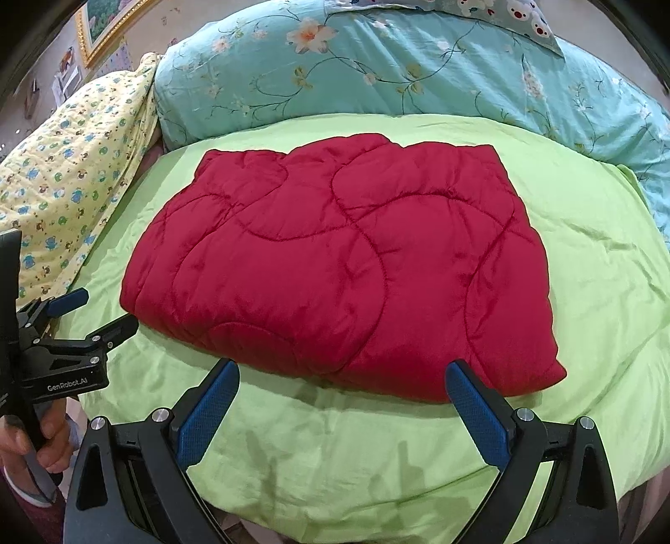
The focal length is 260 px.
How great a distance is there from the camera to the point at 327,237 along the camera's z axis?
8.08 inches

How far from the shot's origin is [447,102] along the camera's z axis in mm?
444

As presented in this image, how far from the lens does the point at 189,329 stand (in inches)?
8.43

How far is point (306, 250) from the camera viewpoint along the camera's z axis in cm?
20.1

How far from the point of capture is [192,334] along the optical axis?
0.219 meters

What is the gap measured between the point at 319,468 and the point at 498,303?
0.201 m

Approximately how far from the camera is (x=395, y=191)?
22.0 cm

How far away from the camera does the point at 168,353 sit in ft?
0.892

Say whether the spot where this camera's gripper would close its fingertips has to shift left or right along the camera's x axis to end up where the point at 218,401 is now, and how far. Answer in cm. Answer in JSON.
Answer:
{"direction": "left", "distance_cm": 4.9}

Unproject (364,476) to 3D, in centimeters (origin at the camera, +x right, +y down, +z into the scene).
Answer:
(2.0, 15.2, 16.6)

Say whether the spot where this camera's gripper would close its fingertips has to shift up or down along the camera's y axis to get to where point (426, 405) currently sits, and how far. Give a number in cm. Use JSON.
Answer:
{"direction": "down", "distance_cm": 6.0}

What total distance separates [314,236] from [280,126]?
52.0 centimetres

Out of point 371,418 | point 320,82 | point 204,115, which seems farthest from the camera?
point 204,115

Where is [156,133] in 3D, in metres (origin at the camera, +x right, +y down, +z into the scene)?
(-0.610, -0.514, 0.588)

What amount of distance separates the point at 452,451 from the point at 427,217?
19.2 centimetres

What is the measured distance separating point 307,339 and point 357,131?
0.490 meters

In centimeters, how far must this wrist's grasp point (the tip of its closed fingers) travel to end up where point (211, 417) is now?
7.1

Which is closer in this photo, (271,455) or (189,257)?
(271,455)

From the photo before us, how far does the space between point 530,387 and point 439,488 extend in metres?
0.100

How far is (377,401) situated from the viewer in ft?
0.672

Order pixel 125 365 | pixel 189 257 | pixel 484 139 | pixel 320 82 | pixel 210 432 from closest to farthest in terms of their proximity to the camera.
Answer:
pixel 210 432
pixel 189 257
pixel 125 365
pixel 484 139
pixel 320 82

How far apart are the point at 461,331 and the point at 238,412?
8.68 inches

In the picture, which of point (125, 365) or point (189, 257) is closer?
point (189, 257)

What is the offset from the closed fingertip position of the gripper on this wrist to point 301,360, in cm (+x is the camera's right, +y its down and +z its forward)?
(-2.9, 1.9, 5.7)

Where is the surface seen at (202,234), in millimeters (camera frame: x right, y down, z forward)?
(-144, -56, 241)

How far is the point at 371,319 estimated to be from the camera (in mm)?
173

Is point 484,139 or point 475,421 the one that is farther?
point 484,139
